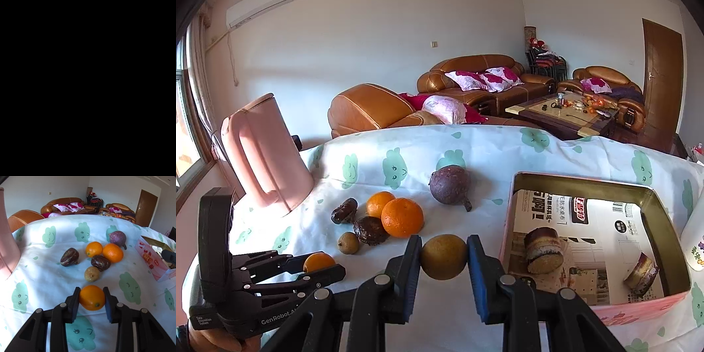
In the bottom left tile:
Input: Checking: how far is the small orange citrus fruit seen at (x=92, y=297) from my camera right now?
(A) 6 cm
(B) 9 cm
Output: B
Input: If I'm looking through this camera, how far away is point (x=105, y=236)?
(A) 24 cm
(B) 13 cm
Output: A
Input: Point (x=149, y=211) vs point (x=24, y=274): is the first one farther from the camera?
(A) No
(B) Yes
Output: B
